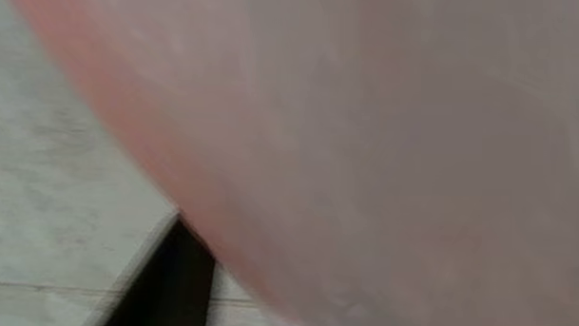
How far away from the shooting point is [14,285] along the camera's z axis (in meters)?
0.23

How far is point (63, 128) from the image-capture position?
0.18 meters

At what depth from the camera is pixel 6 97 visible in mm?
170

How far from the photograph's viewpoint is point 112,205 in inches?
7.78

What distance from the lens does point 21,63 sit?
6.39 inches

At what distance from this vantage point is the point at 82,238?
210 millimetres

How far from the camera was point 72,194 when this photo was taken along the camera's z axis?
195 mm
